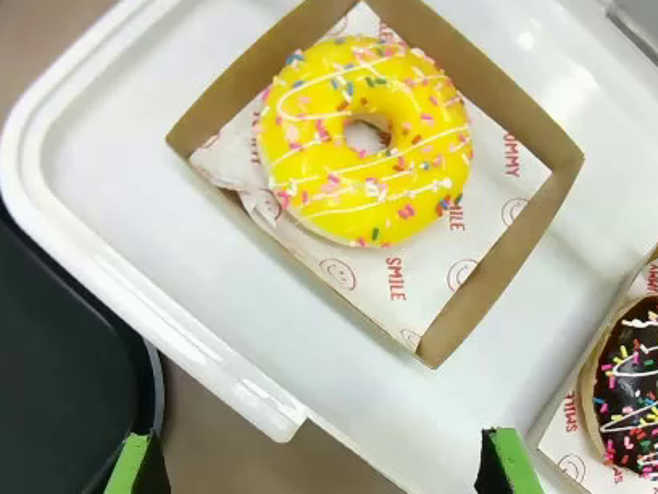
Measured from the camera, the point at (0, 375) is 22.3 cm away.
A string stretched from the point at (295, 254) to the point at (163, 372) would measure 7.6 cm.
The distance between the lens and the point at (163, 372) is 23.7 cm.
